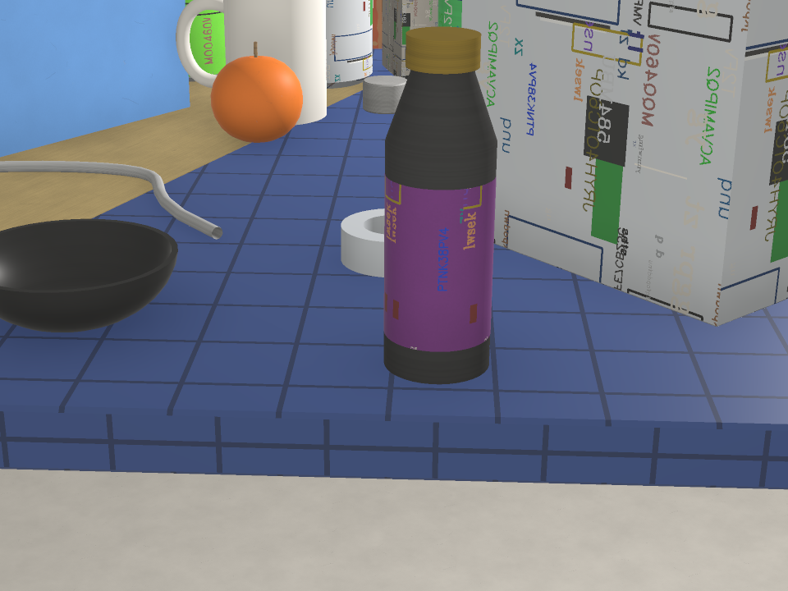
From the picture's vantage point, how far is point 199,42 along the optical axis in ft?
3.554

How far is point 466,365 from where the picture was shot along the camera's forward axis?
0.573 metres

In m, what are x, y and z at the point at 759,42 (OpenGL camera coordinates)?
(0.158, 0.110, -0.590)

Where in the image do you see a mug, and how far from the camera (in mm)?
(274, 38), 944 mm

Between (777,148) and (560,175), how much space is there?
4.43 inches

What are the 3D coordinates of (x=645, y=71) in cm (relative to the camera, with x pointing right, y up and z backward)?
(11.6, 10.4, -62.9)

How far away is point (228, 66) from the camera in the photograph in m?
0.905

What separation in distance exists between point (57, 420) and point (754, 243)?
0.323 metres

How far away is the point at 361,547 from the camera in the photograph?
190.9 cm

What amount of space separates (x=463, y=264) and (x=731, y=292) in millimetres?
150

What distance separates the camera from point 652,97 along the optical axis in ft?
2.067

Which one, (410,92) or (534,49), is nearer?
(410,92)

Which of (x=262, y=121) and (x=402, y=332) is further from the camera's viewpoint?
(x=262, y=121)

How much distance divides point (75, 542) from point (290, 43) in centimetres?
116.2

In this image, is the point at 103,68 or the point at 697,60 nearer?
the point at 697,60

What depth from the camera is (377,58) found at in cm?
118.9

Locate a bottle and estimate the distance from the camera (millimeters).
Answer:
[439,213], 545 millimeters

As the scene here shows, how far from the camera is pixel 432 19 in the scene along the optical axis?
1.087 m

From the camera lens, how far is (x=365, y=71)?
3.569 feet
